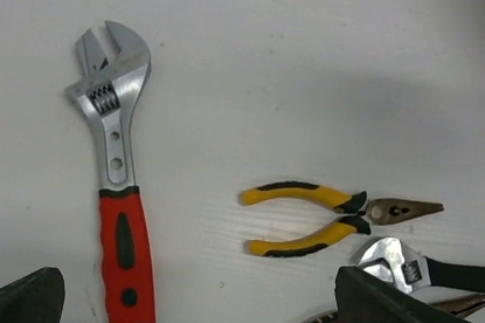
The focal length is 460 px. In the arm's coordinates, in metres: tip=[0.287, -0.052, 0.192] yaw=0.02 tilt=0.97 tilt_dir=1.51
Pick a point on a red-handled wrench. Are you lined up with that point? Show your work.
Red-handled wrench: pixel (125, 255)
Where the gripper would land if it went straight down: (179, 268)
Offset right in the picture ≈ -0.039 m
Offset up in the picture ≈ 0.009 m
Picture right, in the arm's axes = (cos(yaw), sin(yaw)) = (cos(0.02), sin(0.02)) = (1.000, 0.020)
Picture up, in the arm's axes = (-sin(yaw), cos(yaw)) = (-0.020, 1.000)
Move = offset right × picture right + offset up × picture up = -0.039 × (1.000, 0.020) + 0.009 × (-0.020, 1.000) = (-0.039, 0.008) m
New position = tip + move = (0.287, -0.052) + (-0.039, 0.008) = (0.248, -0.044) m
Distance to move = √((-0.039)² + 0.008²) = 0.040 m
Lined up (within 0.02 m)? 0.040 ≥ 0.02, so no
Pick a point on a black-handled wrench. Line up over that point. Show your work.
Black-handled wrench: pixel (470, 279)
Where the gripper would land if it went straight down: (179, 268)
Offset right in the picture ≈ 0.232 m
Offset up in the picture ≈ -0.012 m
Picture right, in the arm's axes = (cos(yaw), sin(yaw)) = (cos(0.02), sin(0.02)) = (1.000, 0.020)
Picture up, in the arm's axes = (-sin(yaw), cos(yaw)) = (-0.020, 1.000)
Move = offset right × picture right + offset up × picture up = 0.232 × (1.000, 0.020) + (-0.012) × (-0.020, 1.000) = (0.232, -0.007) m
New position = tip + move = (0.287, -0.052) + (0.232, -0.007) = (0.519, -0.059) m
Distance to move = √(0.232² + (-0.007)²) = 0.232 m
Lined up to begin with (within 0.02 m)? 0.232 ≥ 0.02, so no
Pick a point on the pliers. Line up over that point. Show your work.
Pliers: pixel (379, 212)
Where the gripper would land if it went straight down: (179, 268)
Offset right in the picture ≈ 0.154 m
Offset up in the picture ≈ 0.041 m
Picture right, in the arm's axes = (cos(yaw), sin(yaw)) = (cos(0.02), sin(0.02)) = (1.000, 0.020)
Picture up, in the arm's axes = (-sin(yaw), cos(yaw)) = (-0.020, 1.000)
Move = offset right × picture right + offset up × picture up = 0.154 × (1.000, 0.020) + 0.041 × (-0.020, 1.000) = (0.153, 0.044) m
New position = tip + move = (0.287, -0.052) + (0.153, 0.044) = (0.440, -0.008) m
Distance to move = √(0.153² + 0.044²) = 0.159 m
Lined up to begin with (within 0.02 m)? 0.159 ≥ 0.02, so no
